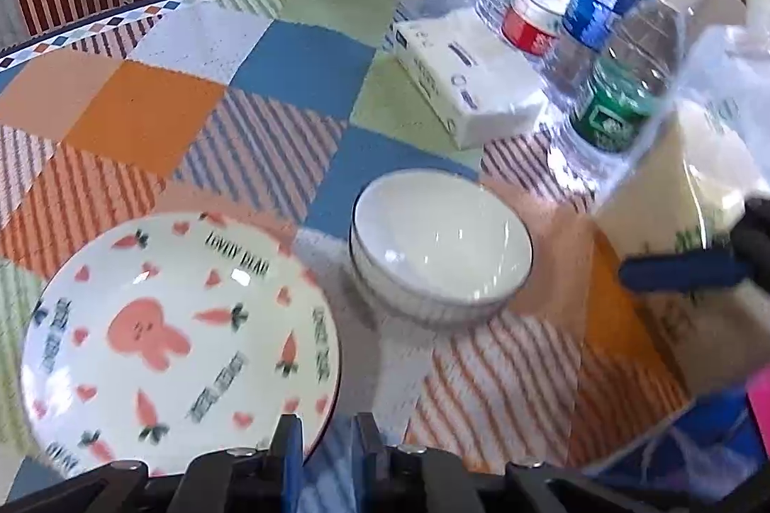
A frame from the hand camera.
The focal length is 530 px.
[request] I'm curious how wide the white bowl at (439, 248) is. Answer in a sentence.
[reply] The breadth of the white bowl at (439, 248) is about 114 millimeters.
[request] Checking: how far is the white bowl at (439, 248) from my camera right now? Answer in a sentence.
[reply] In camera coordinates, the white bowl at (439, 248) has a depth of 334 millimeters.
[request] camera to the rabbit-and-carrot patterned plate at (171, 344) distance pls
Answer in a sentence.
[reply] Seen from the camera, the rabbit-and-carrot patterned plate at (171, 344) lies at a depth of 334 millimeters.
